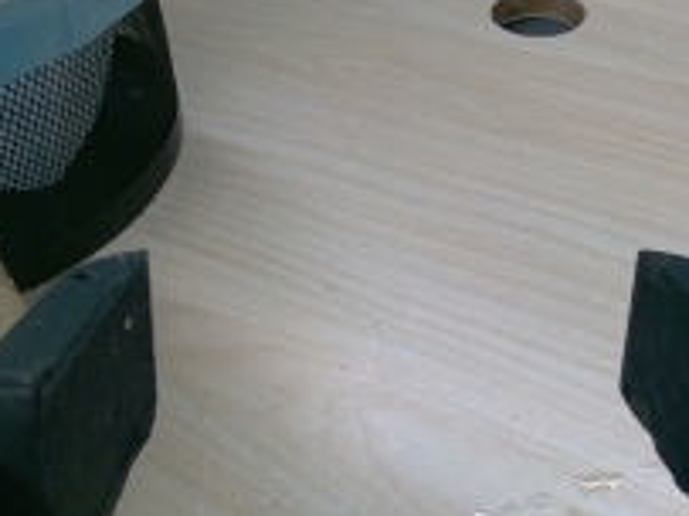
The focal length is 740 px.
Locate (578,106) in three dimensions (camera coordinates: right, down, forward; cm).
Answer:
(10.9, -7.0, 34.5)

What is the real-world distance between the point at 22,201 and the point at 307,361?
0.408 feet

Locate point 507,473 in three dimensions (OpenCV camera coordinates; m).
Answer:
(0.050, 0.066, 0.227)

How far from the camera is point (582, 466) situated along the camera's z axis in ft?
0.74

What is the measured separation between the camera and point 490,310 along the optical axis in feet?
0.88

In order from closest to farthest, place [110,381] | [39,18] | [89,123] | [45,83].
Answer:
[110,381], [39,18], [45,83], [89,123]

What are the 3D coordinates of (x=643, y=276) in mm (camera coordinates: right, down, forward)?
(39, 2, 98)

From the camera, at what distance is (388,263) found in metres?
0.29

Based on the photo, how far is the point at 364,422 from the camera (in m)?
0.24

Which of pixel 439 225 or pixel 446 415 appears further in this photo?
pixel 439 225

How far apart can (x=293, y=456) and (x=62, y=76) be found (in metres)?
0.15

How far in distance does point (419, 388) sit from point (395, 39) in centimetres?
21.9

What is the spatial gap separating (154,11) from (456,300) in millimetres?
179

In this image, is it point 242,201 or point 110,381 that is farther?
point 242,201

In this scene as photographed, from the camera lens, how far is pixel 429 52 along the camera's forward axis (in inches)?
15.19

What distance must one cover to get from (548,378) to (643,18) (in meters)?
0.24

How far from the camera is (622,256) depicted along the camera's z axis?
28.2 centimetres

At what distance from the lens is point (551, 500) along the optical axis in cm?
22.0

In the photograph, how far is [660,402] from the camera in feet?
0.31

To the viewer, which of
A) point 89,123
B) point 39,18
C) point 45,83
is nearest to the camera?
point 39,18

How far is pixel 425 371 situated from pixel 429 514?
1.97 inches

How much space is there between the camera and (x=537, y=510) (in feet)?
0.72
